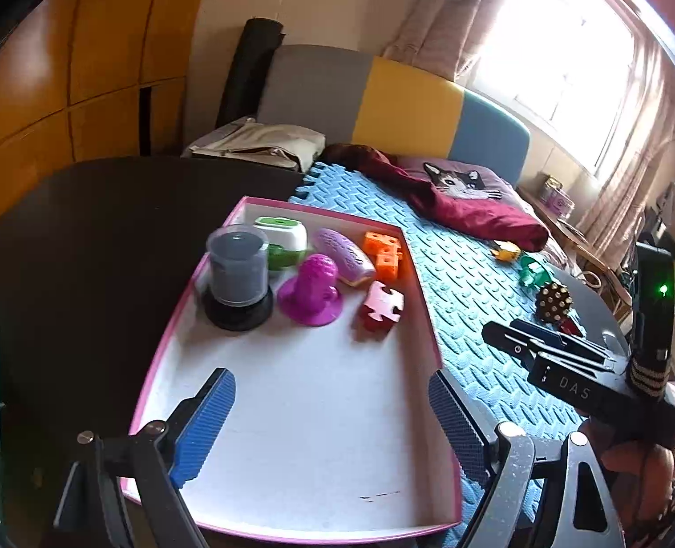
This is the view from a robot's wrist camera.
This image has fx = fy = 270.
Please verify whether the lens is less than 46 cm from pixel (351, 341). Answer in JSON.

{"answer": true}

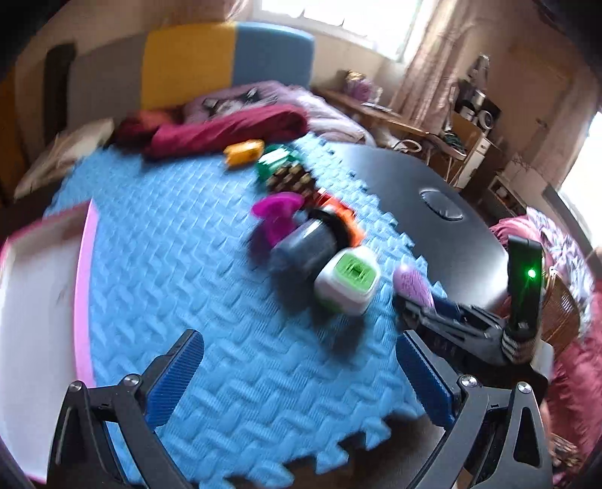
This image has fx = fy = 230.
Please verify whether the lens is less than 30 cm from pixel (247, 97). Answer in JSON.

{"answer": false}

